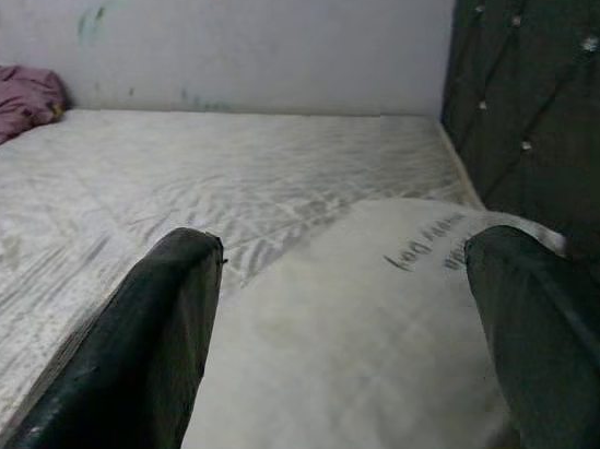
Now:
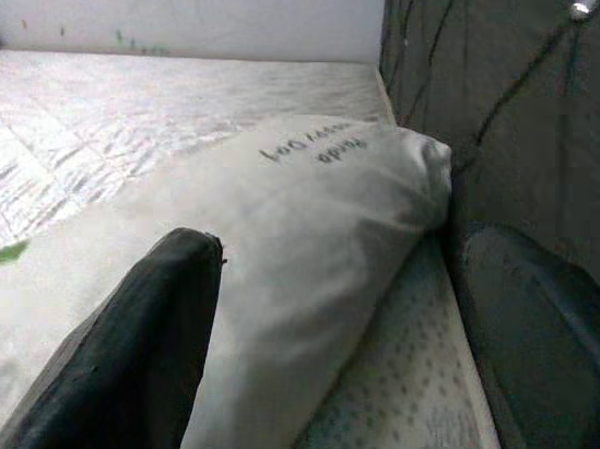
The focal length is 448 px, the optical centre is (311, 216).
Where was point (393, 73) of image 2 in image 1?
[466, 134]
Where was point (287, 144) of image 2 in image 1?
[409, 247]
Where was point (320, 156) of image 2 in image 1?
[447, 262]
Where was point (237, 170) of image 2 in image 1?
[370, 283]
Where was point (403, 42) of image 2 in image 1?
[479, 105]
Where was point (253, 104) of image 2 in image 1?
[323, 166]
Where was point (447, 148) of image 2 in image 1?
[560, 237]
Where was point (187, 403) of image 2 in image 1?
on the gripper
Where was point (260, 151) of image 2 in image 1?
[384, 257]
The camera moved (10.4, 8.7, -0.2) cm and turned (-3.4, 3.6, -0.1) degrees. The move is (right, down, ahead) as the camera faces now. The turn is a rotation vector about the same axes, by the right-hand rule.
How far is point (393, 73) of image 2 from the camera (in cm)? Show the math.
In image 1: (466, 134)
Lens distortion: small
Corrected for the turn = (466, 134) rotated by (3.4, -3.6, 0.1) degrees = (437, 108)
Parallax in x = 437 − 393 = 44 px
Pixels from centre = 437 − 311 = 126 px
Depth = (focal length × move right − pixels from centre × move ahead) / parallax = (448 × 10.4 − 126 × (-0.2)) / 44 = (4659.2 − (-25.2)) / 44 = 4684.4 / 44 = 106.5 cm
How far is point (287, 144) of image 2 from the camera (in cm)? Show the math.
In image 1: (409, 247)
Lens distortion: small
Corrected for the turn = (409, 247) rotated by (3.4, -3.6, 0.1) degrees = (380, 220)
Parallax in x = 380 − 287 = 93 px
Pixels from centre = 380 − 311 = 69 px
Depth = (focal length × move right − pixels from centre × move ahead) / parallax = (448 × 10.4 − 69 × (-0.2)) / 93 = (4659.2 − (-13.8)) / 93 = 4673 / 93 = 50.2 cm
